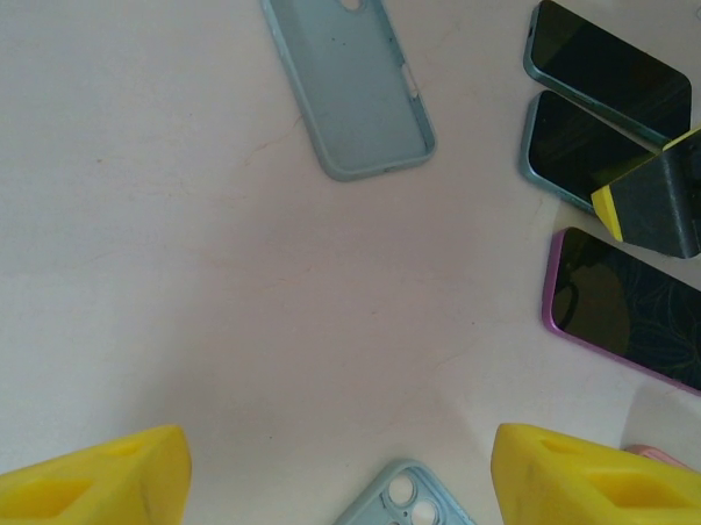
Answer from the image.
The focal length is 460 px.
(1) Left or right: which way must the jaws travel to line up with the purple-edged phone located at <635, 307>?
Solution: right
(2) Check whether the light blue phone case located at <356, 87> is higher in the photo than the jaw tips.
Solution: yes
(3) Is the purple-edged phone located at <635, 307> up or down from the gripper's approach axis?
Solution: down
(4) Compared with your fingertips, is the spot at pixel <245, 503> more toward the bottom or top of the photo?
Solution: bottom
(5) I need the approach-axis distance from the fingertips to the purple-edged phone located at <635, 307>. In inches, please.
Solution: 7.4 inches
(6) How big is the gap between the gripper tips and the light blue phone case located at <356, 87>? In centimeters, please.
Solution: 23.5 centimeters
